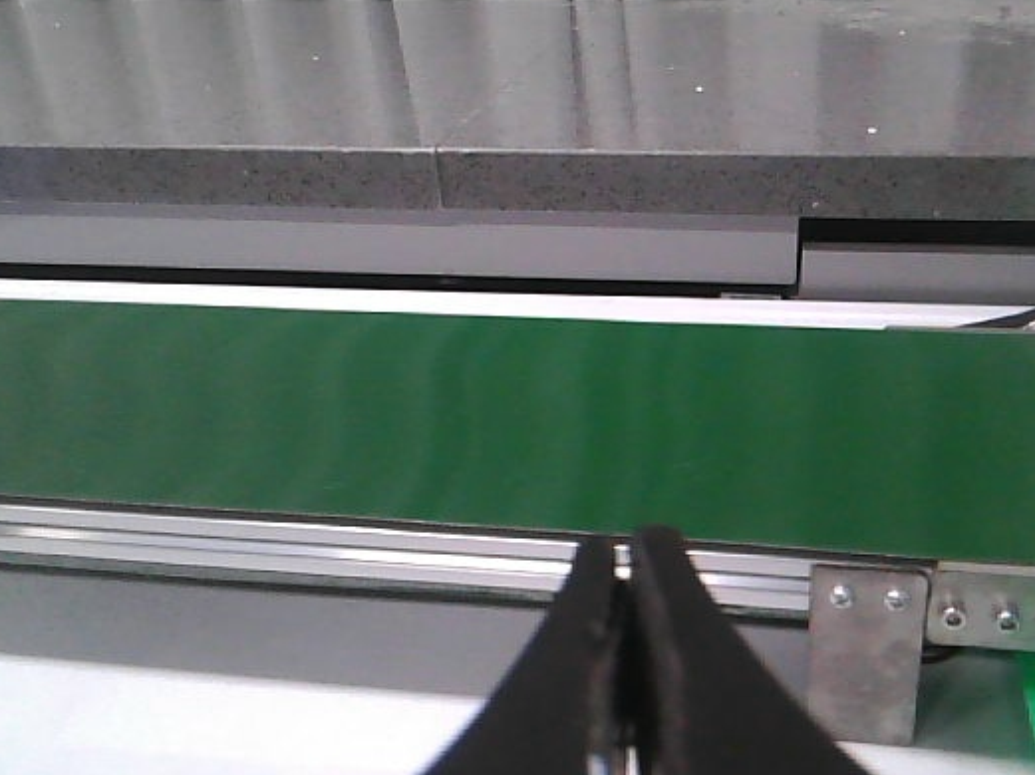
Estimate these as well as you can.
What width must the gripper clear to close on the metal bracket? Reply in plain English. To fit around the metal bracket, the fingers should spread 3.3 cm.
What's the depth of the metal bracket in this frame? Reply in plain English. The z-distance from the camera to the metal bracket is 29.9 cm.
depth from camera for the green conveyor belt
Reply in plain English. By my estimate, the green conveyor belt is 36.7 cm from the camera.
